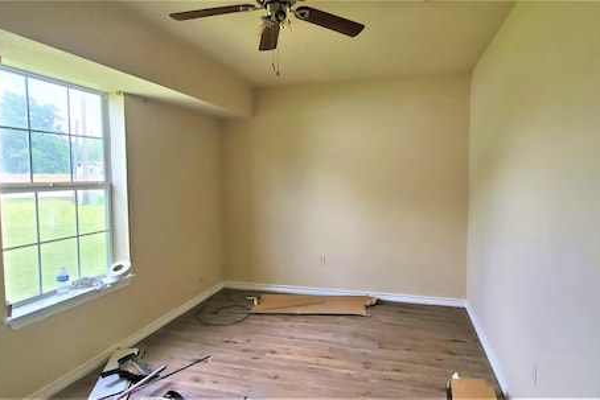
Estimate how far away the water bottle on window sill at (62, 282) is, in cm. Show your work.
Edge pixels: (62, 266), (63, 294)
True size ≈ 20.7 cm
Apparent size = √((63 - 62)² + (294 - 266)²) = 28 px
Focal length ≈ 320 px
Depth = focal length × true size / apparent size = 320 × 20.7 / 28 = 236.6 cm
